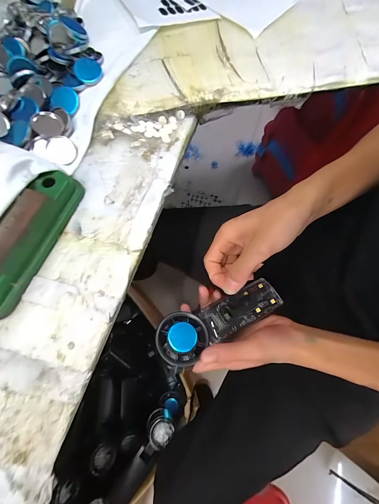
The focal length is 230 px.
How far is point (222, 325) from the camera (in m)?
0.267
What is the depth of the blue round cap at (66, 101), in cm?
27.5
